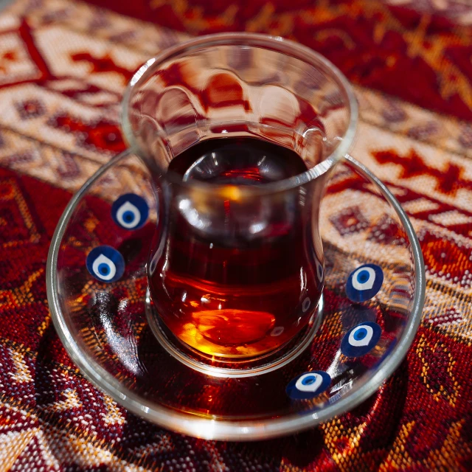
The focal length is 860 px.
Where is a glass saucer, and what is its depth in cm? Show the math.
Position in the image: (256, 394)
Opposite edges: (49, 305), (418, 317)
Apparent span = √((418 - 49)² + (317 - 305)²) = 369 px
Actual span ≈ 10.4 cm
Distance = focal length × actual span / apparent span = 860 × 10.4 / 369 = 24.2 cm
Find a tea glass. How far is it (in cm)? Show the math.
Position in the image: (237, 228)
Opposite edges: (230, 363), (243, 33)
Apparent span = √((243 - 230)² + (363 - 33)²) = 330 px
Actual span ≈ 8.7 cm
Distance = focal length × actual span / apparent span = 860 × 8.7 / 330 = 22.7 cm
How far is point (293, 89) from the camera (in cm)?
24.0
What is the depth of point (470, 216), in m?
0.29
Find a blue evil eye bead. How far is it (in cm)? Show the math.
Position in the image: (308, 385)
Opposite edges: (287, 393), (330, 377)
Apparent span = √((330 - 287)² + (393 - 377)²) = 46 px
Actual span ≈ 1.2 cm
Distance = focal length × actual span / apparent span = 860 × 1.2 / 46 = 22.4 cm
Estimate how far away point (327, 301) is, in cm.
25.5
